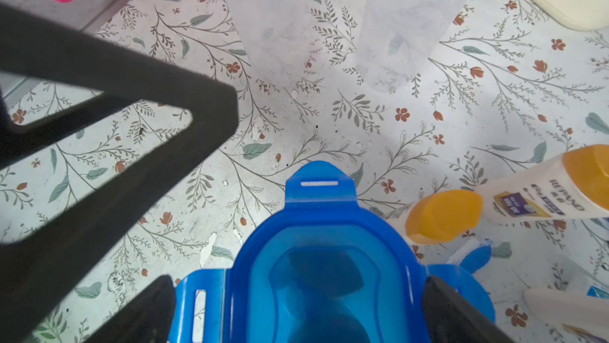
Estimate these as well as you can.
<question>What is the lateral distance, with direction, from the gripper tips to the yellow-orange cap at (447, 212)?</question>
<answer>80 mm to the right</answer>
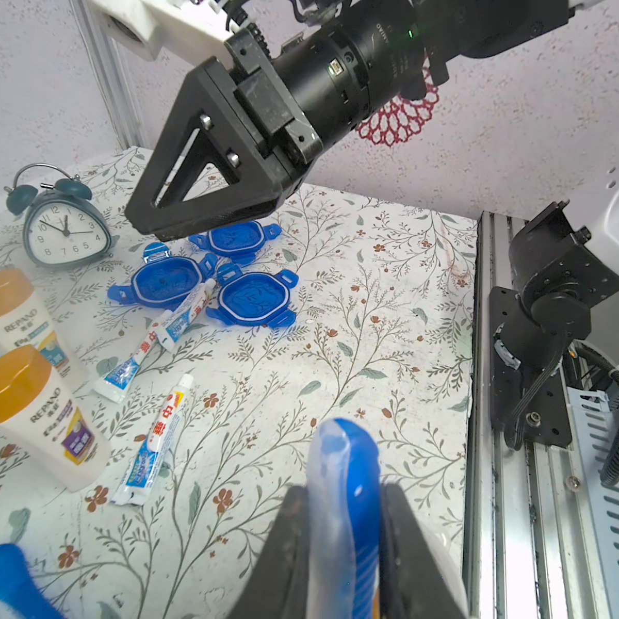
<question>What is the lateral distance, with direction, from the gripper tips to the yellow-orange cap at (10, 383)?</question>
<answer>197 mm to the left</answer>
